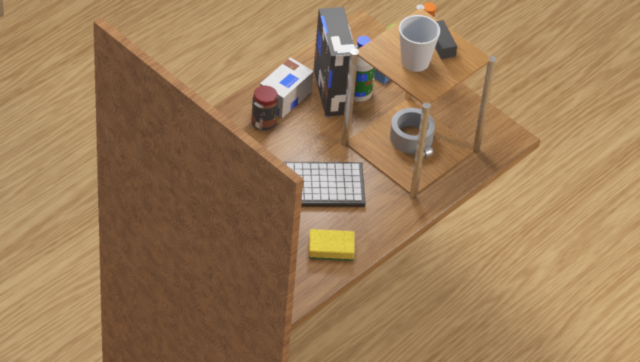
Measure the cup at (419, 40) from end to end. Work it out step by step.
Actual span ≈ 12.2 cm
Opposite edges: (419, 15), (419, 70)
Span in the image = 70 − 15 = 55 px
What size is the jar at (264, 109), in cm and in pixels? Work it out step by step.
Actual span ≈ 10.9 cm
Opposite edges: (263, 130), (266, 85)
Span in the image = √((266 − 263)² + (130 − 85)²) = 45 px
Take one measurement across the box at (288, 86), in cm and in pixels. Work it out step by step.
Actual span ≈ 9.5 cm
Opposite edges: (275, 71), (301, 100)
Span in the image = √((301 − 275)² + (100 − 71)²) = 39 px
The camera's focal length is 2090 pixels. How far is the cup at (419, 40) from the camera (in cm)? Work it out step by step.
Depth = focal length × actual span / span in the image = 2090 × 12.2 / 55 = 463.6 cm
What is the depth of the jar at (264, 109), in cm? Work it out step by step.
Depth = focal length × actual span / span in the image = 2090 × 10.9 / 45 = 506.2 cm
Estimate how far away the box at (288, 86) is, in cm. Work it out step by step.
Depth = focal length × actual span / span in the image = 2090 × 9.5 / 39 = 509.1 cm
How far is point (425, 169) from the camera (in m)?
4.879
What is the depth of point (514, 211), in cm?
586.9
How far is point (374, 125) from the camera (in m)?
4.962
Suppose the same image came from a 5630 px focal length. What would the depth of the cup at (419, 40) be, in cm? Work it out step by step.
Depth = focal length × actual span / span in the image = 5630 × 12.2 / 55 = 1248.8 cm
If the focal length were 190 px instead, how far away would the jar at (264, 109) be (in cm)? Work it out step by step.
Depth = focal length × actual span / span in the image = 190 × 10.9 / 45 = 46.0 cm
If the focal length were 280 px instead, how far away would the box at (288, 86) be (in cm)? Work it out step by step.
Depth = focal length × actual span / span in the image = 280 × 9.5 / 39 = 68.2 cm
